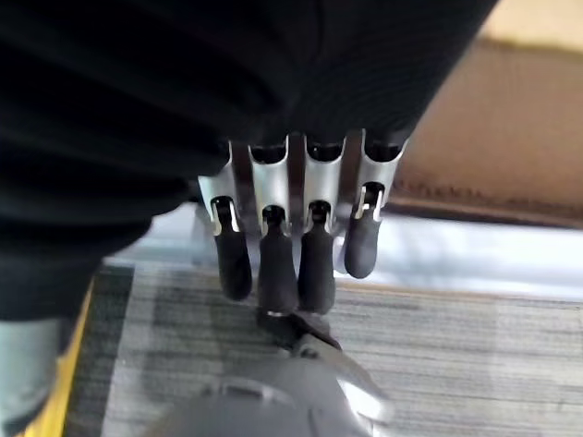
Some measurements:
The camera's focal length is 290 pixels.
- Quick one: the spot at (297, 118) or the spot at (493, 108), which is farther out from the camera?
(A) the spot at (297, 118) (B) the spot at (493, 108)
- (B) the spot at (493, 108)
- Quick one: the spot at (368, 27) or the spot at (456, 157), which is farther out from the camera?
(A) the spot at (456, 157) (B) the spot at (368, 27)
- (A) the spot at (456, 157)
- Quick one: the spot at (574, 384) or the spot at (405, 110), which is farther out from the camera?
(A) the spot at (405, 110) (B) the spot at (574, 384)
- (B) the spot at (574, 384)
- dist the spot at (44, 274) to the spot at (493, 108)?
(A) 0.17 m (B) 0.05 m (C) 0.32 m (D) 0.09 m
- (A) 0.17 m
